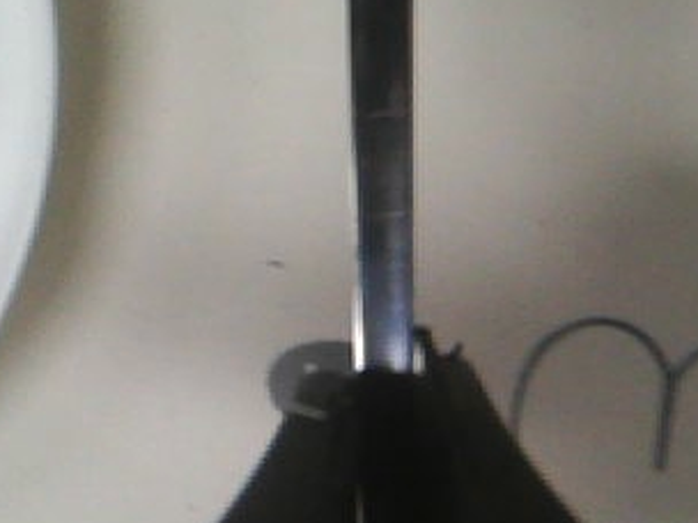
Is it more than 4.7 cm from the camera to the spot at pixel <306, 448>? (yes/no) yes
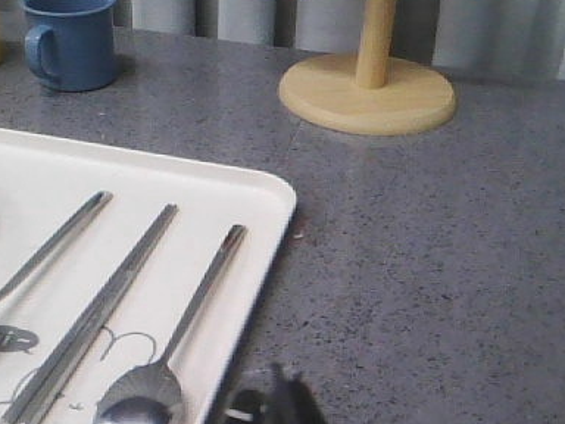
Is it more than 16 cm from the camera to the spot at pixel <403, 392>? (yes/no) yes
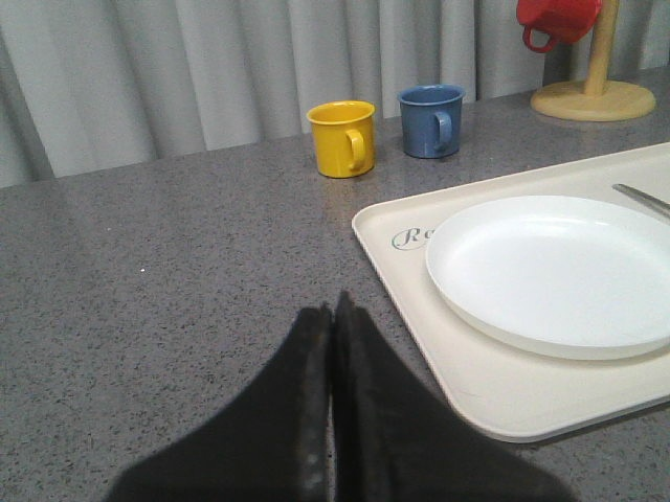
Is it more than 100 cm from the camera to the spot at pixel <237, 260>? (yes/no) no
